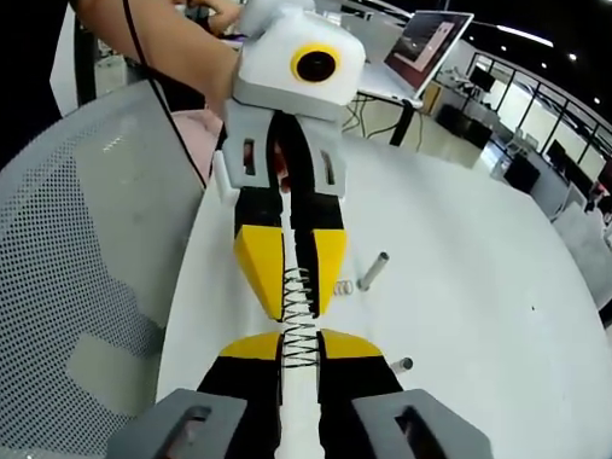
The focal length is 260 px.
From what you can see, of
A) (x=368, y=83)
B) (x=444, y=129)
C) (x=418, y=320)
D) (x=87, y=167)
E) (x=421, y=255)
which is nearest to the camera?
(x=87, y=167)

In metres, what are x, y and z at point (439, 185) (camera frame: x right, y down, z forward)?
(0.320, -0.102, 0.544)

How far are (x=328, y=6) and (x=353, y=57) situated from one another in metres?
5.350

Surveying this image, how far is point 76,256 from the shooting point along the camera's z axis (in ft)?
0.457

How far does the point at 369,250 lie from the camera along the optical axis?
336 millimetres

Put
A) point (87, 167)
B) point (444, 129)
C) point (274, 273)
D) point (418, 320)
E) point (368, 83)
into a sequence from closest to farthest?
1. point (274, 273)
2. point (87, 167)
3. point (418, 320)
4. point (368, 83)
5. point (444, 129)

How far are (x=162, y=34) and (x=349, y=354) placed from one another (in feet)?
0.981

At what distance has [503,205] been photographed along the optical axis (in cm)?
60.8

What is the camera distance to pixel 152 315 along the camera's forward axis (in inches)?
8.54

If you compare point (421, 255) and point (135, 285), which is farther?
point (421, 255)

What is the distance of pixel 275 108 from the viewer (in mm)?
149

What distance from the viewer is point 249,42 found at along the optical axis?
12.0cm

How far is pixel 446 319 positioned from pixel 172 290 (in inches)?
13.25

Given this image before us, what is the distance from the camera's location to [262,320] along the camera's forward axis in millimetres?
233

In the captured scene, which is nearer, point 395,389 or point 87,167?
point 395,389

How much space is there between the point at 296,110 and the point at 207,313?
19.3 centimetres

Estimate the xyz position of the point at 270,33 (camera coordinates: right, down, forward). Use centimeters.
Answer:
(-1.7, -10.4, 10.6)

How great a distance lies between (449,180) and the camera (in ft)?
1.911

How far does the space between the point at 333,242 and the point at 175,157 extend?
241 mm

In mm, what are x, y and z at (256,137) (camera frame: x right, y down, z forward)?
(-29, -55, 142)

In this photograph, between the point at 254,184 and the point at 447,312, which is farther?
the point at 447,312

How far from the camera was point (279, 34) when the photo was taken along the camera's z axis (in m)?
0.105

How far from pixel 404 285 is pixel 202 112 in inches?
35.68
